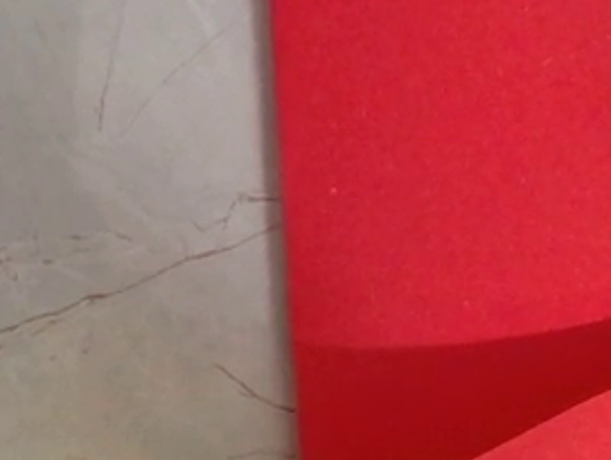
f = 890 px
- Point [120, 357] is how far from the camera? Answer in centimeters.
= 8.5
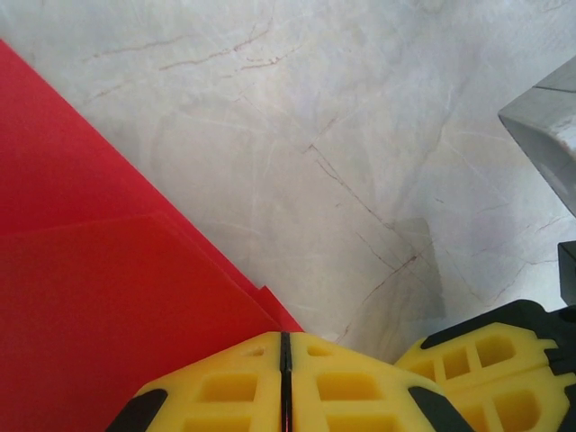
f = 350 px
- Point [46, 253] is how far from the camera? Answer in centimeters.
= 6.6
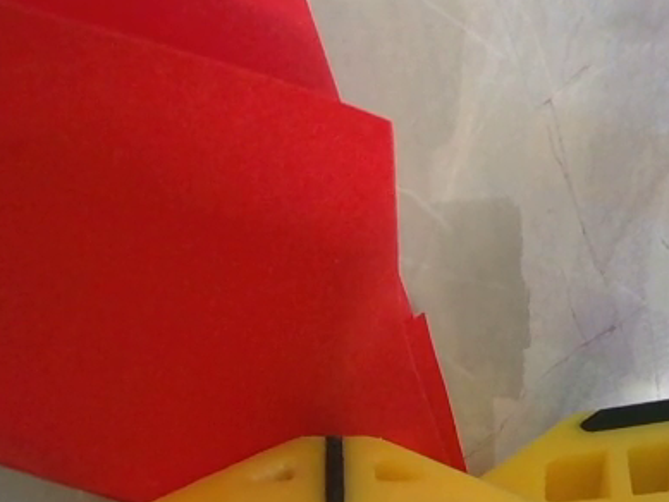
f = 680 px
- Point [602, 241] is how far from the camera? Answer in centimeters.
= 13.0
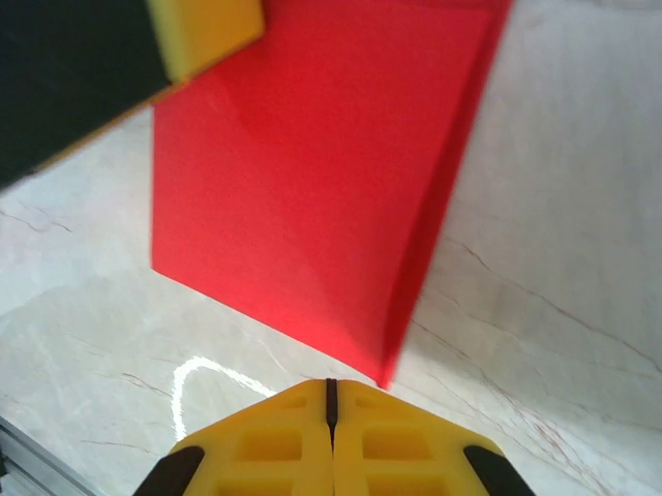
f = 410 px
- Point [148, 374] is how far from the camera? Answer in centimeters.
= 16.9
